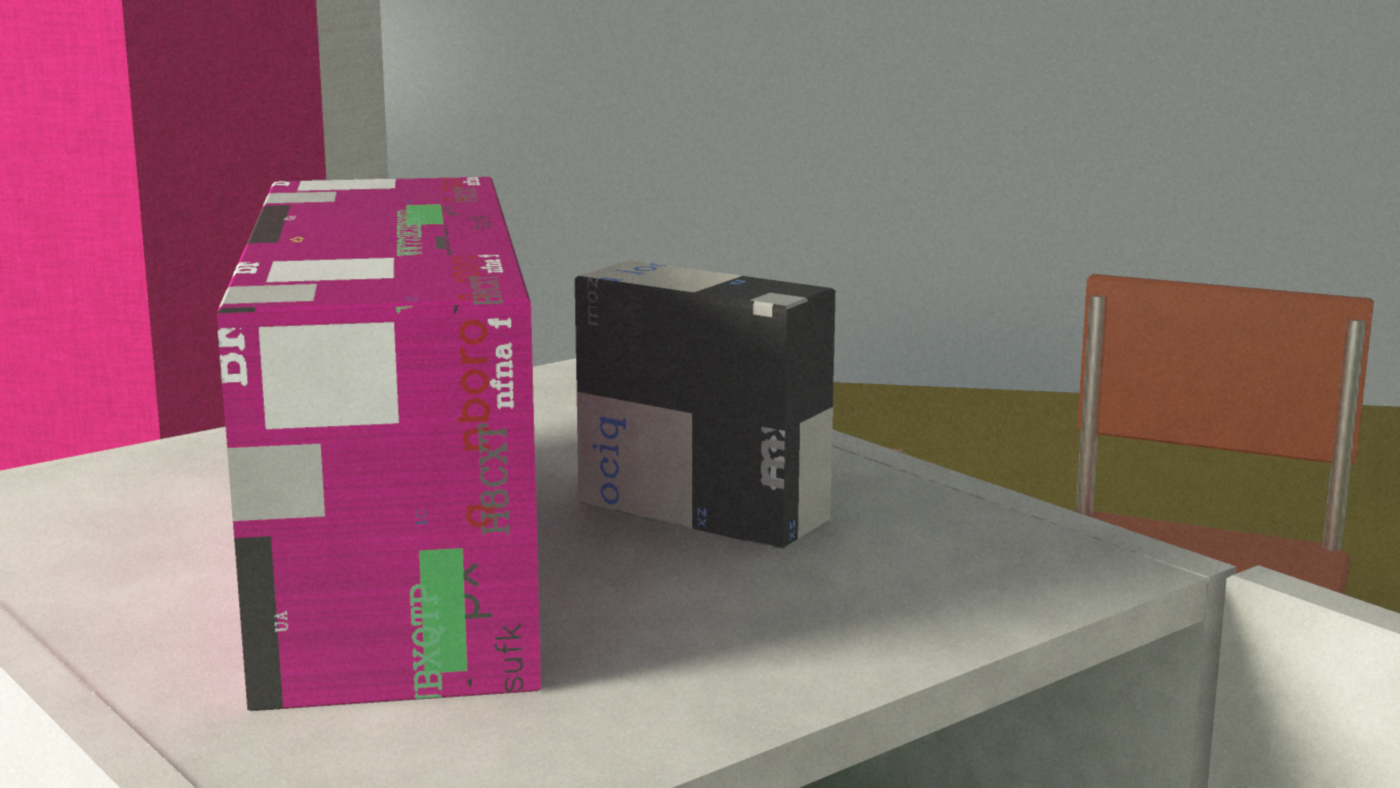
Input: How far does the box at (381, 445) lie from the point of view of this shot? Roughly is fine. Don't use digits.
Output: three hundred eighty-six millimetres
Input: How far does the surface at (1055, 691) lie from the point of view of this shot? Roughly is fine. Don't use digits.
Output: five hundred twenty-nine millimetres
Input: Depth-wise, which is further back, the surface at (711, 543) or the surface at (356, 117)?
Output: the surface at (356, 117)
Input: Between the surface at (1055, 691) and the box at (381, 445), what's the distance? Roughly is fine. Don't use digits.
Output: two hundred forty-one millimetres
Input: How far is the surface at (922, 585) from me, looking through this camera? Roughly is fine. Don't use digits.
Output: four hundred seventy-two millimetres
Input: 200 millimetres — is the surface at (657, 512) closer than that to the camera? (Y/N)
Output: N
